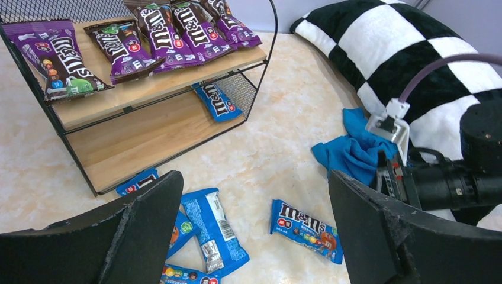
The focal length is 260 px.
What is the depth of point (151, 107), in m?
0.471
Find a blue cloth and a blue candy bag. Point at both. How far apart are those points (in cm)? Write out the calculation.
Blue cloth: pixel (347, 154), depth ≈ 51.5 cm
Blue candy bag: pixel (292, 223), depth ≈ 41.1 cm
Offset in the image plane ≈ 16.6 cm
Depth offset = 51.5 − 41.1 = 10.4 cm
Straight-line distance = √(offset in the image plane² + depth offset²) = √(16.6² + 10.4²) = 19.6 cm
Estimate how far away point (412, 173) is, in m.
0.316
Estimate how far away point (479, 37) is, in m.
0.725
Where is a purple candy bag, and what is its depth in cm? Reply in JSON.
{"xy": [209, 47], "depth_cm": 34.8}
